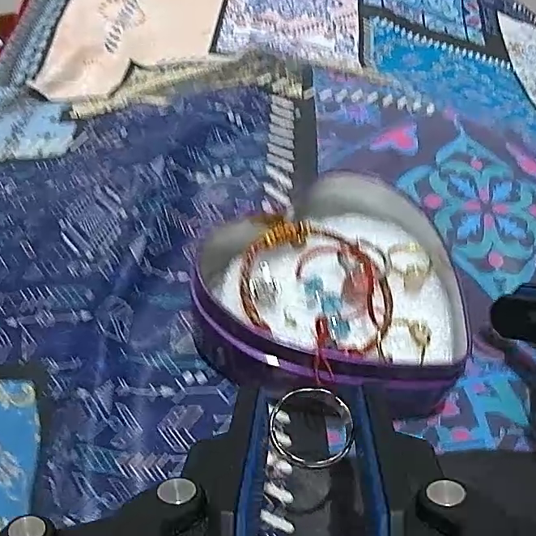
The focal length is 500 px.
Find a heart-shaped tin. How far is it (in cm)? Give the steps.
Position in the image: (231, 351)
Edges: (195, 257), (464, 311)
Span in pixels = √((464 − 195)² + (311 − 257)²) = 274 px
Physical span ≈ 9.5 cm
Depth = focal length × physical span ÷ span in pixels = 500 × 9.5 ÷ 274 = 17.3 cm
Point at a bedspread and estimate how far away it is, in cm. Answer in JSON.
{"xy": [117, 253], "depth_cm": 19.6}
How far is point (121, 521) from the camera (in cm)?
7.1
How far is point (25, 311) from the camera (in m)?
0.189
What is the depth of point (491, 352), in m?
0.199
